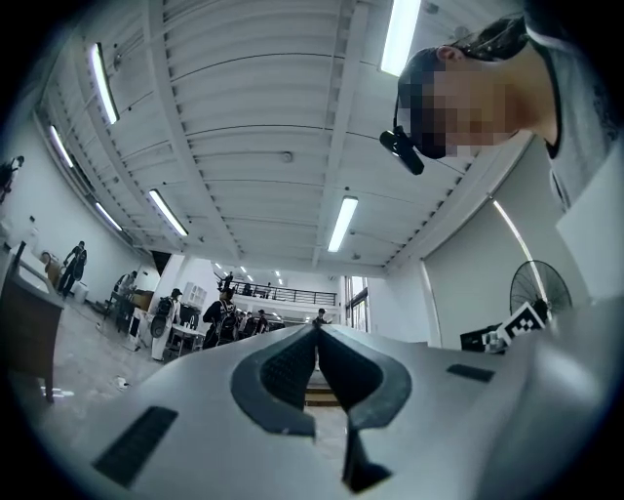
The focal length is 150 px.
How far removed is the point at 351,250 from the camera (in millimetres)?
3114

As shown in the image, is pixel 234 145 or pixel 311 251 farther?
pixel 311 251

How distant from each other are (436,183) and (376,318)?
3656 mm

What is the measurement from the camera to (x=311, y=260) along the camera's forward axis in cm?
359.4

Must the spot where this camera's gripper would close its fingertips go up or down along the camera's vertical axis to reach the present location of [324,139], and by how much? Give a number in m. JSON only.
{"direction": "up", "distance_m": 1.270}

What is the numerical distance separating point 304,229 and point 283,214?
1.598 feet

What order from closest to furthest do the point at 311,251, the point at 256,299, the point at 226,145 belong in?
1. the point at 226,145
2. the point at 311,251
3. the point at 256,299

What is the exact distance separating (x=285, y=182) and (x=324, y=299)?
216.65 inches

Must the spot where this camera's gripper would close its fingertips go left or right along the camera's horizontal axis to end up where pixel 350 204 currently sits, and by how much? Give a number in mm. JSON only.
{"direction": "right", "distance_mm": 436}

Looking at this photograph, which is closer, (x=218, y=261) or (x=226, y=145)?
(x=226, y=145)

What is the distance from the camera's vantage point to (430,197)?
70.38 inches

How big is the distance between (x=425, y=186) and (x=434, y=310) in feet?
6.97

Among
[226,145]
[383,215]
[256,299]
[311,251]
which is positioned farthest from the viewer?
[256,299]

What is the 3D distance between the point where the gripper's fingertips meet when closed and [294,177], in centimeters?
197.8

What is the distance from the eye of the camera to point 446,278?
6.606ft

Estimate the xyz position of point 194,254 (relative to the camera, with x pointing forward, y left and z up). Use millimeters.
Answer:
(3321, 3222, -83)

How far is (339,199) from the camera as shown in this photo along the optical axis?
2.04 m

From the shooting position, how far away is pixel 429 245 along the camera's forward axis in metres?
2.35

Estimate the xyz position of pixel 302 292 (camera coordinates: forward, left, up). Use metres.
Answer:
(6.135, 0.466, -1.771)

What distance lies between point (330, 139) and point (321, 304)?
237.22 inches

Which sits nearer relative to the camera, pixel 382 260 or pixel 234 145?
pixel 234 145

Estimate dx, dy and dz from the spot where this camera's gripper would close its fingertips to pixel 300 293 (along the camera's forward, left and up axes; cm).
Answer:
(617.3, 57.2, -180.6)

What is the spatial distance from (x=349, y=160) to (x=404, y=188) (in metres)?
0.88

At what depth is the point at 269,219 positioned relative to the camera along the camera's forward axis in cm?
247.9

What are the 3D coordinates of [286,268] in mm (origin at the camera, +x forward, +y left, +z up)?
(3486, 664, -406)

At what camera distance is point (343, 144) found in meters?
1.38

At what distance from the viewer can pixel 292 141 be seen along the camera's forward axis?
1.39 m
